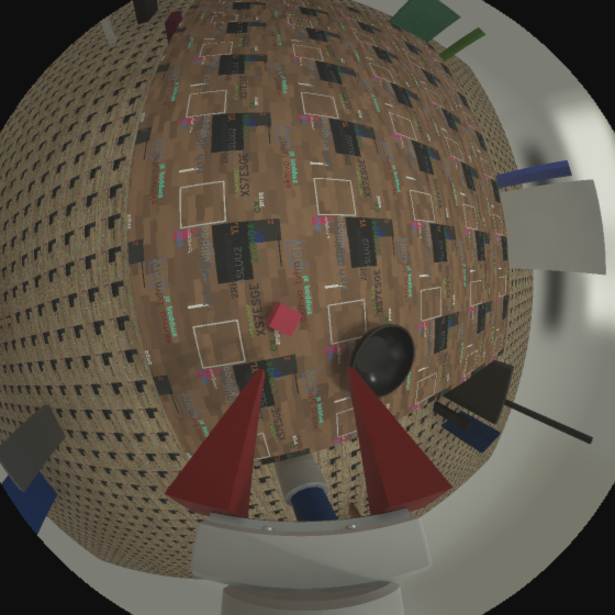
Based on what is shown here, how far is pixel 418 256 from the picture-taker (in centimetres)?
32.8

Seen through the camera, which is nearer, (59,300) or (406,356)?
(406,356)

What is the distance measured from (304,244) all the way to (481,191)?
513 mm

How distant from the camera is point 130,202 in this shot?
0.628 feet

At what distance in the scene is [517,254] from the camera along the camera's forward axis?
3.020ft

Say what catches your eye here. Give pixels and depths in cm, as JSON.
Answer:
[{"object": "cube", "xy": [283, 319], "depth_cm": 24.4}, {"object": "bowl", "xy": [383, 358], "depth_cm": 32.5}]

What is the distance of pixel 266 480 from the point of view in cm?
126.3

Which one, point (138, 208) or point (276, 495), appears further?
point (276, 495)

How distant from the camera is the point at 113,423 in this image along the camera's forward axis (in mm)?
887

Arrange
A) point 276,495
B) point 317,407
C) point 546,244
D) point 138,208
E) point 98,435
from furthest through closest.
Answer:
point 276,495, point 98,435, point 546,244, point 317,407, point 138,208

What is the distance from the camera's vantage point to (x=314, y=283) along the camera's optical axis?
0.28 metres

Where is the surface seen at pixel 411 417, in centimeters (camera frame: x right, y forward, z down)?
(90.6, 160.6, 96.3)

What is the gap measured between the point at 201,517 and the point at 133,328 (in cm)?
176.4

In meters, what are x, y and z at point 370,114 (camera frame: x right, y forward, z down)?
(0.111, 0.270, -0.339)

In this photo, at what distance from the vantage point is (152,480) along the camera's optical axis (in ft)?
3.25

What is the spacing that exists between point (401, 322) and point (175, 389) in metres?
0.35

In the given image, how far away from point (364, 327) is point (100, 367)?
1439mm

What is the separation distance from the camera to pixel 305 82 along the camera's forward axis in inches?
9.03
